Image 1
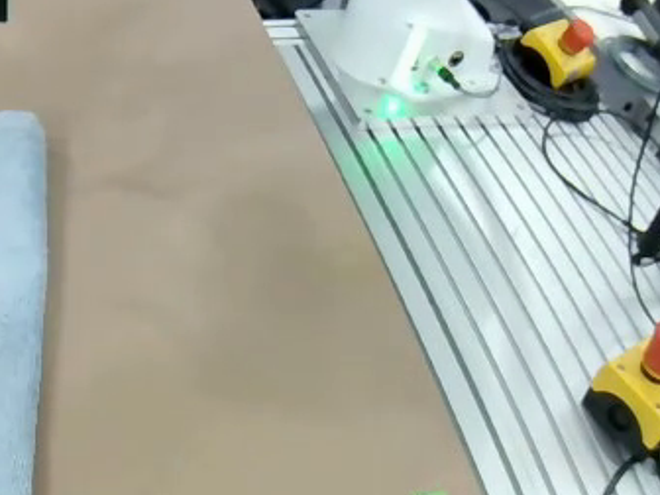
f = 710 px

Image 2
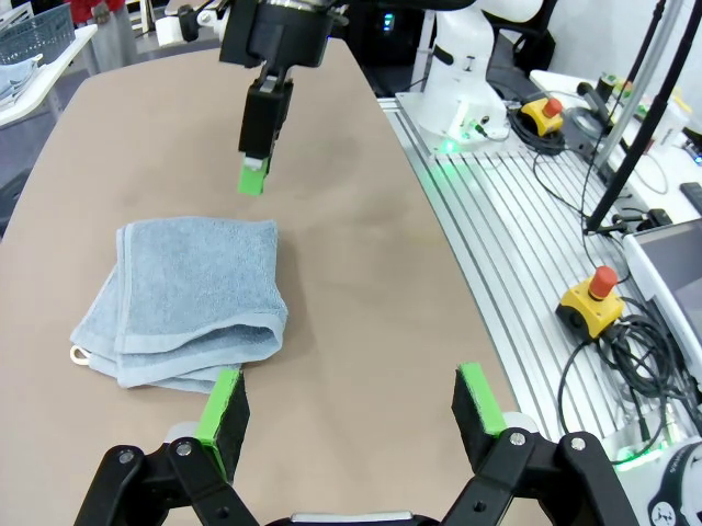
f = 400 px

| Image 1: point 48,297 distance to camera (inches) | 16 |
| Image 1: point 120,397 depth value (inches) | 14 |
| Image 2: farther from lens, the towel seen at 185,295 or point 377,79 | point 377,79 |
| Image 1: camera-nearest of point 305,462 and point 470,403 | point 305,462 |
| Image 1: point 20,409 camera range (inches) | 13 |
